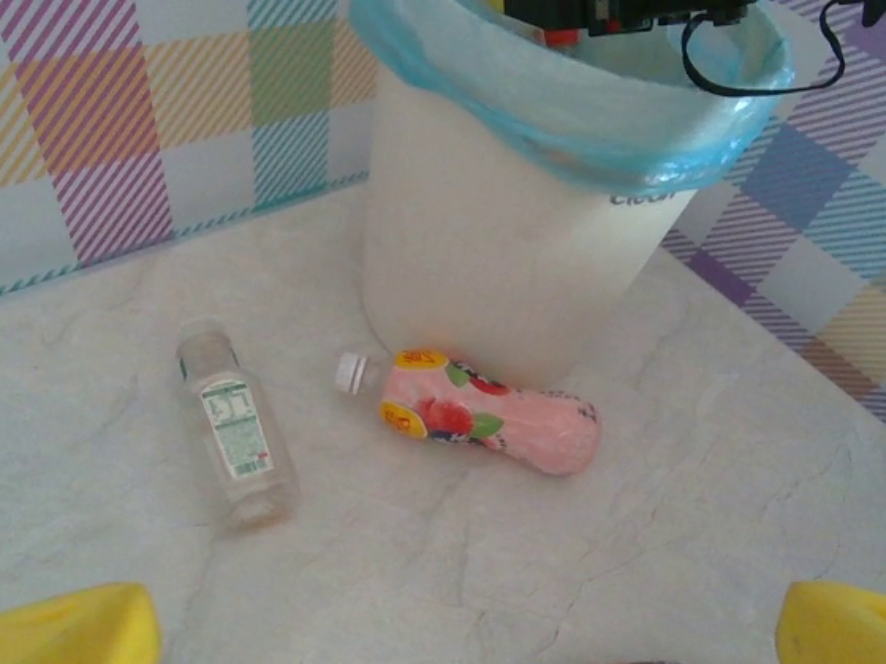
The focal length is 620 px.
Is the pink bottle near (496, 421) less than 23 cm from the gripper's fingertips? Write 1 for yes and 0 for no.
0
